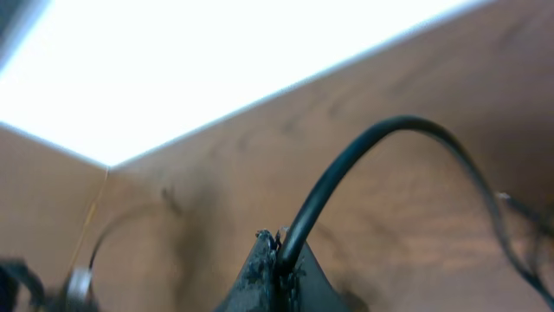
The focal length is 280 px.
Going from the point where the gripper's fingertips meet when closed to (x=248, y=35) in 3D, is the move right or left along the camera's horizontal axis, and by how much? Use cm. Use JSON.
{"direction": "left", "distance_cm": 4.2}

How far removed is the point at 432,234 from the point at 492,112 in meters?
0.168

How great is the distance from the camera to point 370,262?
0.342 metres

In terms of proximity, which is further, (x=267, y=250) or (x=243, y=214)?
(x=243, y=214)

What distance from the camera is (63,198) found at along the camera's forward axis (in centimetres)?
82.4

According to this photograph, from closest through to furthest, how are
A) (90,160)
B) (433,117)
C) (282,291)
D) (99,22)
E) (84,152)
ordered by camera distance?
(282,291) < (433,117) < (99,22) < (84,152) < (90,160)

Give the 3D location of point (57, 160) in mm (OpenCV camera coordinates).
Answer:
(-648, 18, 831)

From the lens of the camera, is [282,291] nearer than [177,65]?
Yes

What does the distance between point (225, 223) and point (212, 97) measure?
0.258 meters

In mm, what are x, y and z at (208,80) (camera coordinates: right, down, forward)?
(-129, -145, 546)

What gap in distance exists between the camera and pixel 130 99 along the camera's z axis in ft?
2.000

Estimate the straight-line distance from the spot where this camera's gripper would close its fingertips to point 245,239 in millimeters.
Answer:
398

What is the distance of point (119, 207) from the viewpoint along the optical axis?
0.802 meters

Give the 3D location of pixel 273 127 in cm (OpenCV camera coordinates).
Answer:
(-0.3, -5.4, 56.6)

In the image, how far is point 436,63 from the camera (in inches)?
16.31

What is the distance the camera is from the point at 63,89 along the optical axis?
1.954 ft

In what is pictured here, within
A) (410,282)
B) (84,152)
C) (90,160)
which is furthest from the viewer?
(90,160)

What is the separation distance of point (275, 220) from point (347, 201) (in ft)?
0.406

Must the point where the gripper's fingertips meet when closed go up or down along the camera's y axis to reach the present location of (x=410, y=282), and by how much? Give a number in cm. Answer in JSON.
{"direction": "down", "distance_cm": 10.7}

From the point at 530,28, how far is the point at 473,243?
28.9cm

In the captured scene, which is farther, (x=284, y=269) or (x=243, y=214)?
(x=243, y=214)

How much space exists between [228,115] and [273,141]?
0.151 metres

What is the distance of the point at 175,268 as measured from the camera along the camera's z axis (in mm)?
545

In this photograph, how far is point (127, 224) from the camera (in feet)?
2.389

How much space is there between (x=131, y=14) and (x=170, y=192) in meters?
0.397

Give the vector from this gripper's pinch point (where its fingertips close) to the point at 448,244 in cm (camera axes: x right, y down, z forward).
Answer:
(19.0, 6.3, 20.9)

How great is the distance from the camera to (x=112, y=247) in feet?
2.374
